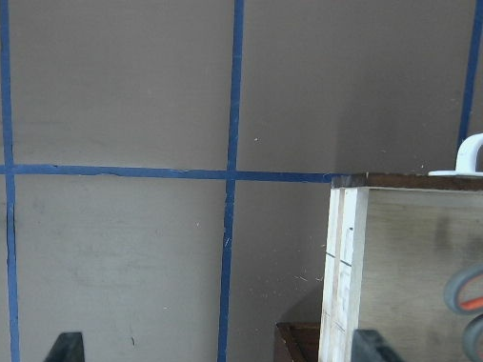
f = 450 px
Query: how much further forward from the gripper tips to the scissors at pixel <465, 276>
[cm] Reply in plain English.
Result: In the gripper's forward direction, the gap from the tips to the scissors at pixel <465, 276> measures 20.6 centimetres.
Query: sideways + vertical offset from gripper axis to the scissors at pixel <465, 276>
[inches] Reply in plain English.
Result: The in-plane displacement from the gripper axis to the scissors at pixel <465, 276> amounts to 8.4 inches right and 1.7 inches down.
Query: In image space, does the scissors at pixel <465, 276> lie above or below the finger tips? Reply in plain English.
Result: In the image, the scissors at pixel <465, 276> is above the finger tips.
